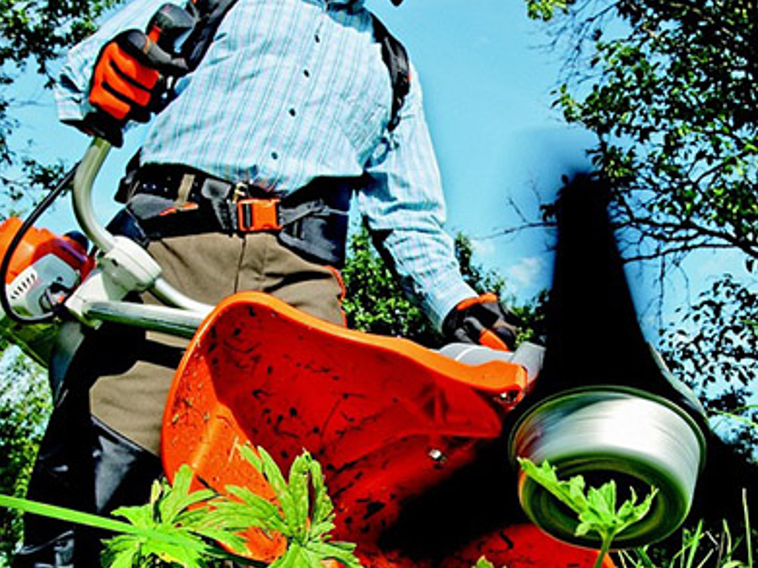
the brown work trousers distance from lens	1.78 metres
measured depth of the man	1.86 metres
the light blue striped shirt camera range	1.94 metres
